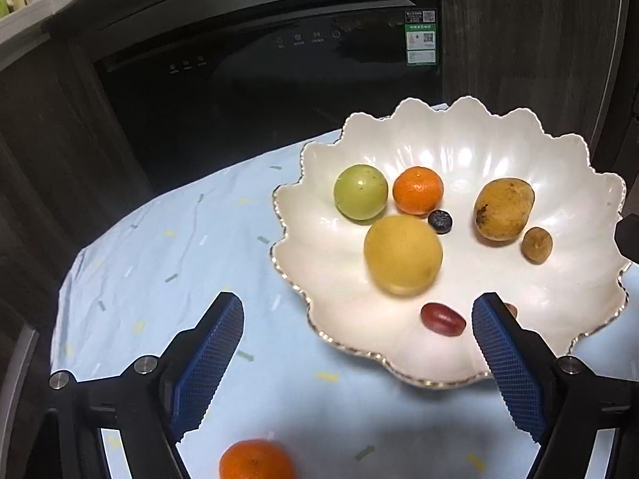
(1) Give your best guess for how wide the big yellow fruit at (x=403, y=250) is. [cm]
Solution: 5.4
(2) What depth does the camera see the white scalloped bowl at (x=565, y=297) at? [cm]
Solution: 21.4
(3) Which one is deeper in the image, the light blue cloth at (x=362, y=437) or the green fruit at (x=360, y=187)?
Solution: green fruit
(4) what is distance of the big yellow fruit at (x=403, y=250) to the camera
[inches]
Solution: 8.7
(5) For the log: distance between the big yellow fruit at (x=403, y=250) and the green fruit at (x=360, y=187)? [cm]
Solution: 8.2
